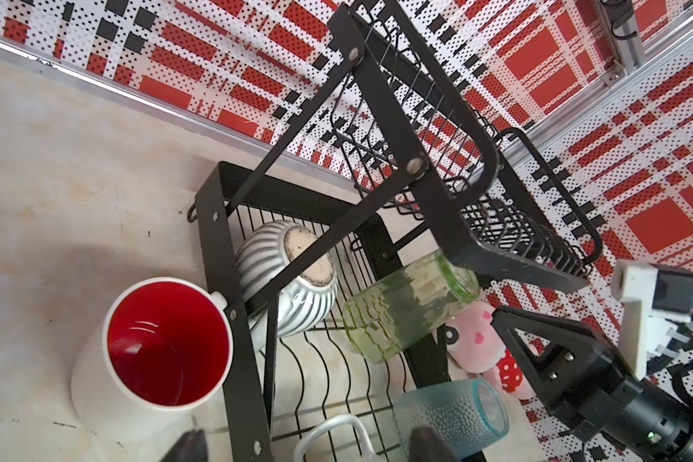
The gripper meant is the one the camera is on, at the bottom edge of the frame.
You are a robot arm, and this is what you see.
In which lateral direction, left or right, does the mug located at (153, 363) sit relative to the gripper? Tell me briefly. Hmm, left.
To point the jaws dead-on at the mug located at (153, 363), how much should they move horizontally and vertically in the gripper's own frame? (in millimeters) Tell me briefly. Move 121 millimetres to the left and 124 millimetres down.
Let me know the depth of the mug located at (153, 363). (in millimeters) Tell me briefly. It's 291 millimetres away.
